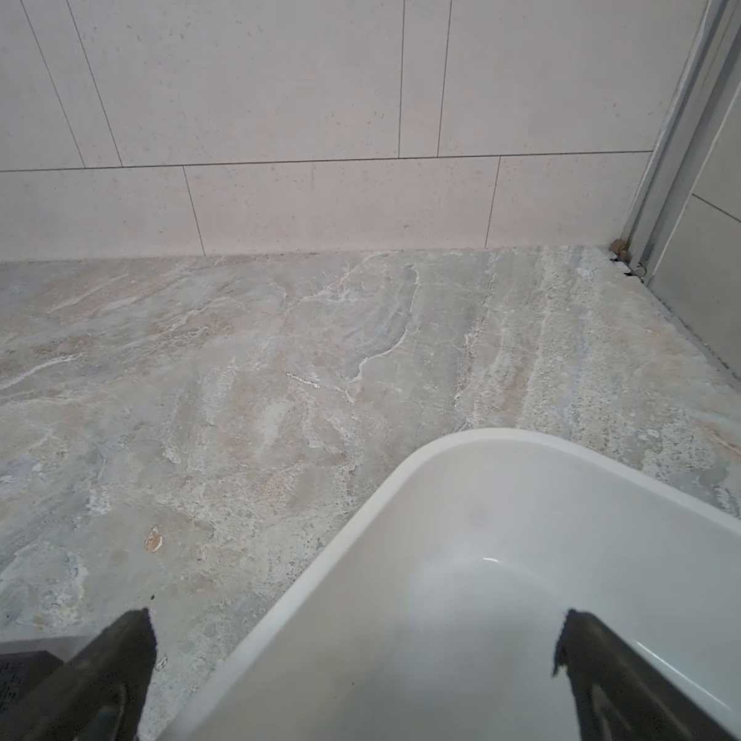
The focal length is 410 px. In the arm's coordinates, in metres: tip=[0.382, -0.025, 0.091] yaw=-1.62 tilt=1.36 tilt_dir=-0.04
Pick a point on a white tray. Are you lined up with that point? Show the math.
White tray: pixel (488, 488)
Going straight down, the gripper lands: below the image
Offset right in the image ≈ 0.053 m
Offset up in the image ≈ 0.063 m
Image right, in the arm's axes = (cos(yaw), sin(yaw)) = (cos(-1.62), sin(-1.62)) = (-0.049, -0.999)
Image up, in the arm's axes = (-sin(yaw), cos(yaw)) = (0.999, -0.049)
Move = offset right × image right + offset up × image up = 0.053 × (-0.049, -0.999) + 0.063 × (0.999, -0.049) = (0.060, -0.056) m
Target = tip + move = (0.382, -0.025) + (0.060, -0.056) = (0.442, -0.081) m
Distance to move = √(0.060² + (-0.056)²) = 0.082 m
Lined up (within 0.02 m)? 0.082 ≥ 0.02, so no
